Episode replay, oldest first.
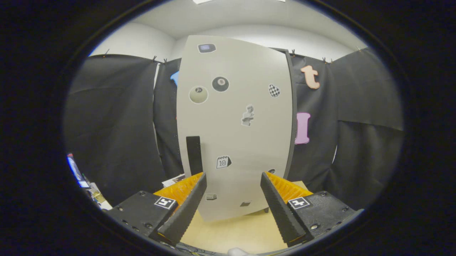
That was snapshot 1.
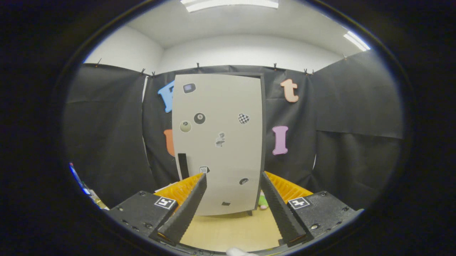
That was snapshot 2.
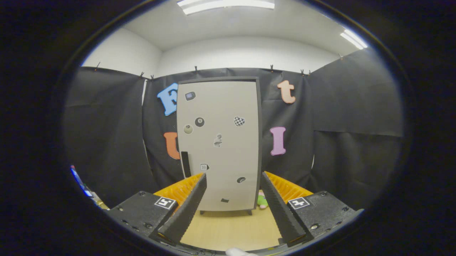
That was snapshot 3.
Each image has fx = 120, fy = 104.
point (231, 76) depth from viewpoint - 47 cm
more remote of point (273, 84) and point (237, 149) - point (273, 84)
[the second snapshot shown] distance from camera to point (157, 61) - 105 cm
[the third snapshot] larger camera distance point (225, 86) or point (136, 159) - point (136, 159)
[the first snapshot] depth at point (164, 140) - 106 cm
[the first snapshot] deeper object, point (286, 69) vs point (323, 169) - point (323, 169)
